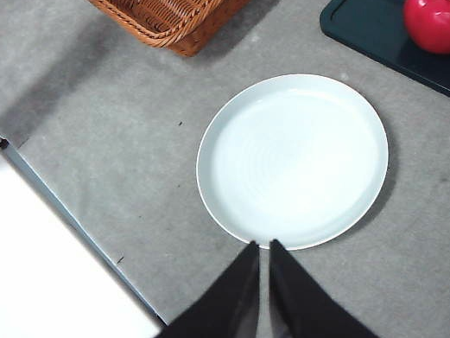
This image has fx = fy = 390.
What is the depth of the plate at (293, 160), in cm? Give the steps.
True size ≈ 18.5 cm
Edge pixels: (197, 162), (387, 162)
Apparent size = 387 − 197 = 190 px
Depth = focal length × true size / apparent size = 390 × 18.5 / 190 = 38.0 cm
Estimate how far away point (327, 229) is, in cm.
34.4
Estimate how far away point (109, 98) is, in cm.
49.0
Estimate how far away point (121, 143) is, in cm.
45.6
